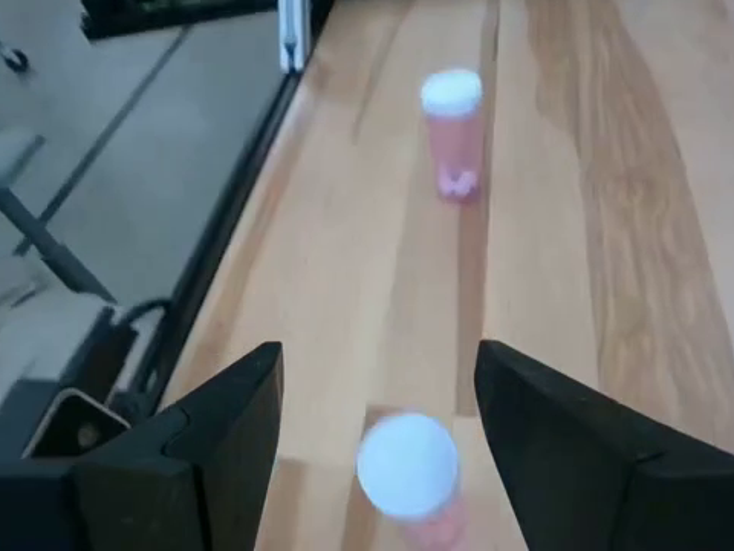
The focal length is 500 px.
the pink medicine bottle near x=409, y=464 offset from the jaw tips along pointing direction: 0.7 centimeters
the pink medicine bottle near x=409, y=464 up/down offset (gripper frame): 3.5 centimeters down
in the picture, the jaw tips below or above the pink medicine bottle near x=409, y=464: above
